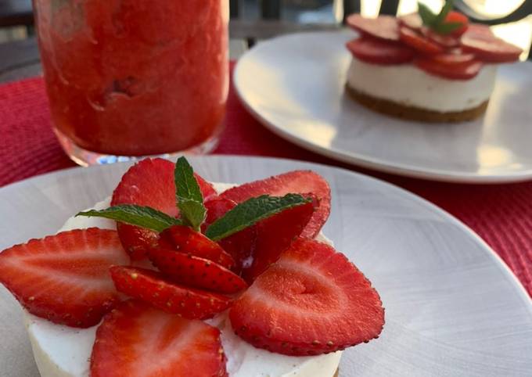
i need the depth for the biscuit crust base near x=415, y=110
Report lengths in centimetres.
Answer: 48.4 cm.
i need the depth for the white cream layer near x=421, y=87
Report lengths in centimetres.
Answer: 48.6 cm.
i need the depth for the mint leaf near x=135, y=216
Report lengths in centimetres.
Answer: 27.1 cm.
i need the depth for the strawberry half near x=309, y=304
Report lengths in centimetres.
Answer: 27.6 cm.
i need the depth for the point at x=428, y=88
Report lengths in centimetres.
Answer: 48.5 cm.
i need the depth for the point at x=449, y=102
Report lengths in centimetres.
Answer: 48.3 cm.
